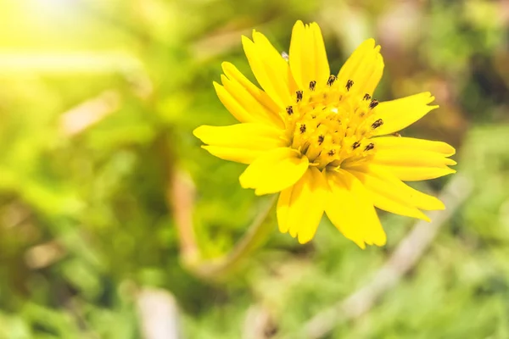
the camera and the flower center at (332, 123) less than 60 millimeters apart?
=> no
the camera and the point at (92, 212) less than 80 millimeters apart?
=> no
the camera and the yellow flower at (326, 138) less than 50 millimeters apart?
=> no
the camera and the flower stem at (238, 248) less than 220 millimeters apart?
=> yes
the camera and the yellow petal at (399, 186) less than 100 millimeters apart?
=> yes
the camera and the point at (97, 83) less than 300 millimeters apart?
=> yes
